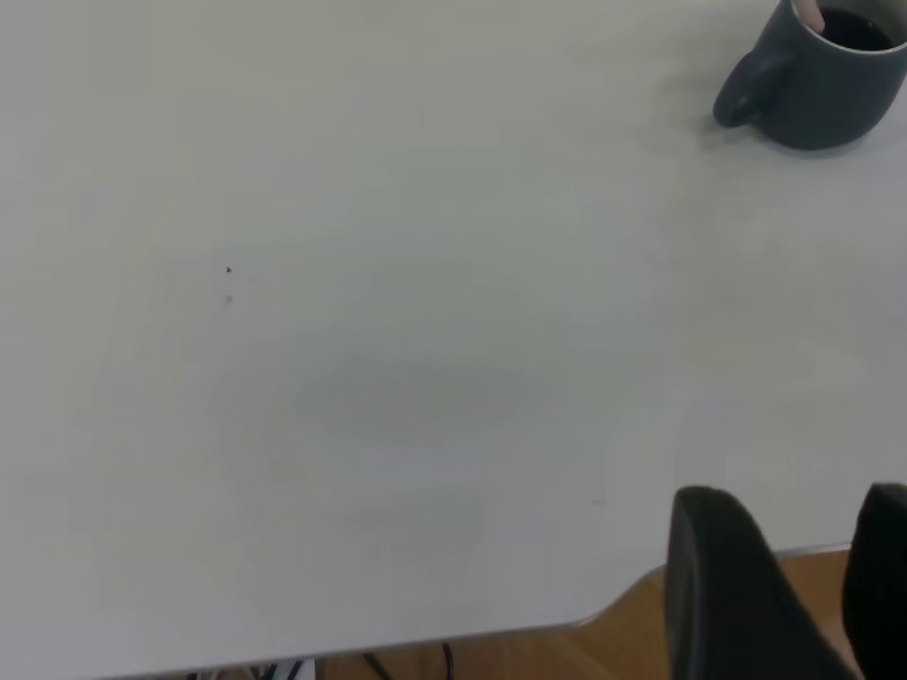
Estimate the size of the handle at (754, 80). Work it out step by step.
Real size ≈ 5.7 cm
Edges: (725, 125), (774, 51)
Apparent size = √((774 − 725)² + (125 − 51)²) = 89 px
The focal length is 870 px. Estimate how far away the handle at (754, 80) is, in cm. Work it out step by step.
Distance = focal length × real size ÷ apparent size = 870 × 5.7 ÷ 89 = 55.7 cm
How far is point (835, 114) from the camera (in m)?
0.540
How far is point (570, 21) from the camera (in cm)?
62.8
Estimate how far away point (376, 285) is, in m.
0.532
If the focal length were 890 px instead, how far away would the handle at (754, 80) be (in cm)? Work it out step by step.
Distance = focal length × real size ÷ apparent size = 890 × 5.7 ÷ 89 = 57.0 cm
